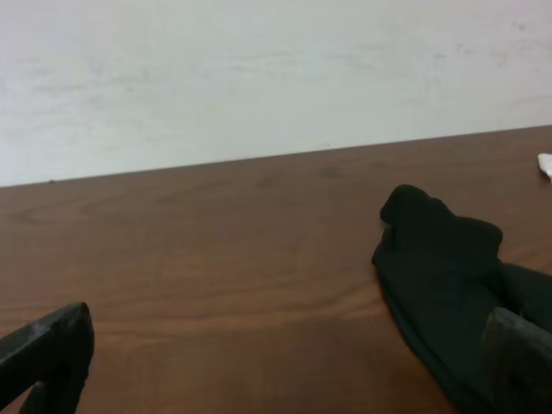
* **L/R offset from the gripper to the black garment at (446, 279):** Right by 123 millimeters
* **fingertip approach offset of the black garment:** 181 millimeters
